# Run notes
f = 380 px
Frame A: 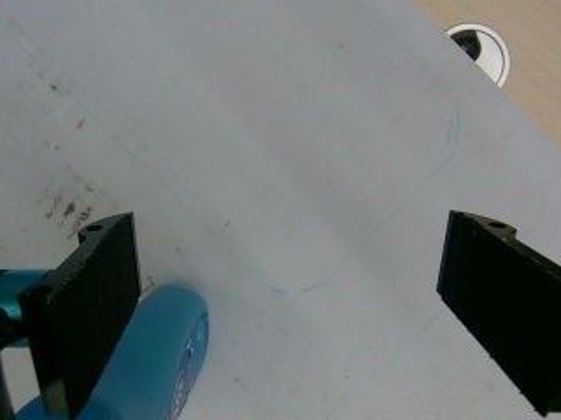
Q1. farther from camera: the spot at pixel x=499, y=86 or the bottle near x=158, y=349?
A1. spot at pixel x=499, y=86

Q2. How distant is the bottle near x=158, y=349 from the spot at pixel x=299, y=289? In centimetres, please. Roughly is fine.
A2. 11

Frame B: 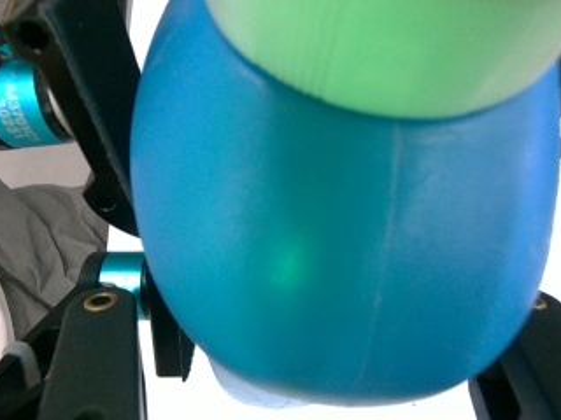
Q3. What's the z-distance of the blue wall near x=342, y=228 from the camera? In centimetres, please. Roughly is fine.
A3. 4

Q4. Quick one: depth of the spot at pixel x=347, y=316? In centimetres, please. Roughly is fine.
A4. 4

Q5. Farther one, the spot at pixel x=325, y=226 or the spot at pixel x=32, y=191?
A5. spot at pixel x=32, y=191

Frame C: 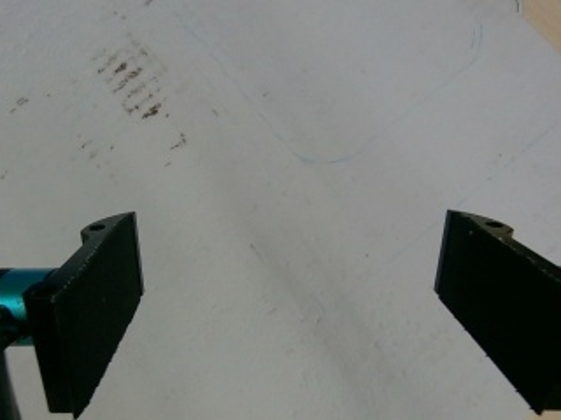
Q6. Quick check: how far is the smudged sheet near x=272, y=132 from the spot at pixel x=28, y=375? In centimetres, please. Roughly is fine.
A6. 23

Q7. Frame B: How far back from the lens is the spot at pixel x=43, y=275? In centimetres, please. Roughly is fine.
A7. 36

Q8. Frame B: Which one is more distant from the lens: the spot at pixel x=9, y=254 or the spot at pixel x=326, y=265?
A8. spot at pixel x=9, y=254

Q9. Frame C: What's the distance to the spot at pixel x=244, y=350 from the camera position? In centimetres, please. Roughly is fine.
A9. 25

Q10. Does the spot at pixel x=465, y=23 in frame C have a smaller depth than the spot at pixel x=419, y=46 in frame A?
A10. Nope

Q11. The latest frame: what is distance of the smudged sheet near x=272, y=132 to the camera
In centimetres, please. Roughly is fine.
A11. 28

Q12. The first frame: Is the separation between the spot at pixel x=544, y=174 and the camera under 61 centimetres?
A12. Yep

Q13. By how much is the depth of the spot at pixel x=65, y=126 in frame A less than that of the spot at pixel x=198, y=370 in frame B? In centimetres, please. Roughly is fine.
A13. 4

